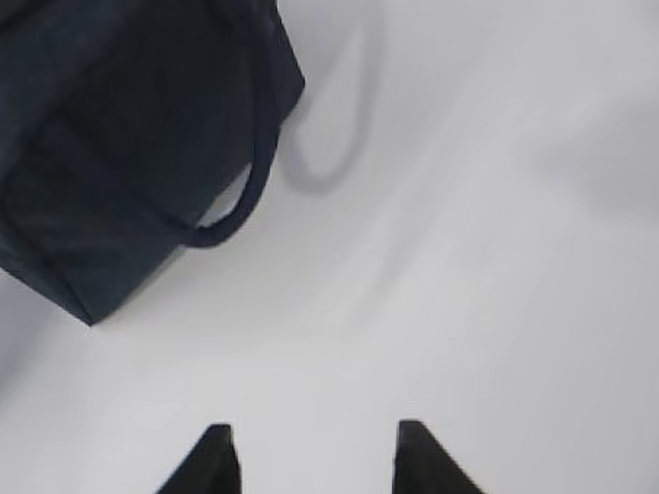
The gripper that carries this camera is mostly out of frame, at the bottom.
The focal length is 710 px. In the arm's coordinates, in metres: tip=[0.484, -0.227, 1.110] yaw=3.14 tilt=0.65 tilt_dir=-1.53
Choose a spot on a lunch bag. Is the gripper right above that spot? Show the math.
Lunch bag: at (68, 131)
Going straight down, the gripper lands at: (319, 481)
Offset right in the image ≈ -0.112 m
Offset up in the image ≈ 0.160 m
Image right, in the arm's axes = (cos(yaw), sin(yaw)) = (cos(3.14), sin(3.14)) = (-1.000, 0.002)
Image up, in the arm's axes = (-sin(yaw), cos(yaw)) = (-0.002, -1.000)
Move = offset right · image right + offset up · image up = -0.112 · (-1.000, 0.002) + 0.160 · (-0.002, -1.000) = (0.112, -0.160) m
New position = tip + move = (0.484, -0.227) + (0.112, -0.160) = (0.596, -0.387) m
Length of the move = √(0.112² + (-0.160)²) = 0.195 m
Lined up (within 0.02 m)? 0.195 ≥ 0.02, so no
